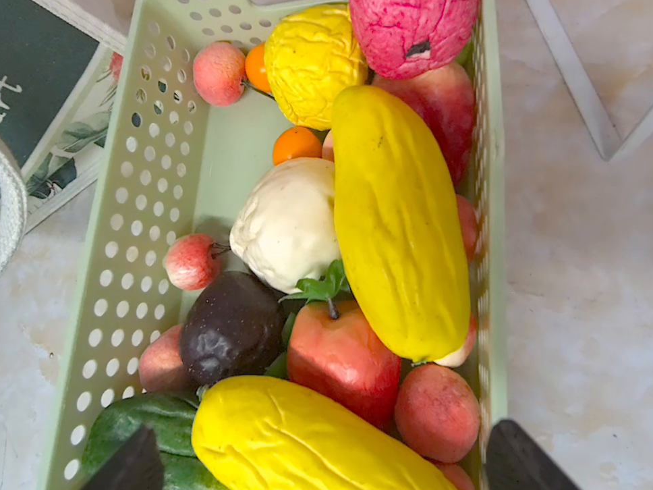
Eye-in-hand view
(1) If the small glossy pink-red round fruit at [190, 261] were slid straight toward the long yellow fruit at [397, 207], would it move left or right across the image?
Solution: Right.
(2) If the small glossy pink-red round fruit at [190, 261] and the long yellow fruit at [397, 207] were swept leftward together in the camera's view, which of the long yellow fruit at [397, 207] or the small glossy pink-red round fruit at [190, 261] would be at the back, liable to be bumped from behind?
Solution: The long yellow fruit.
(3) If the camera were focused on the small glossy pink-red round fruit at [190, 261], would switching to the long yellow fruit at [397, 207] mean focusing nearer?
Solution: Yes.
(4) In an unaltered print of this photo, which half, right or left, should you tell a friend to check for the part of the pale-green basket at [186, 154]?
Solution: Left.
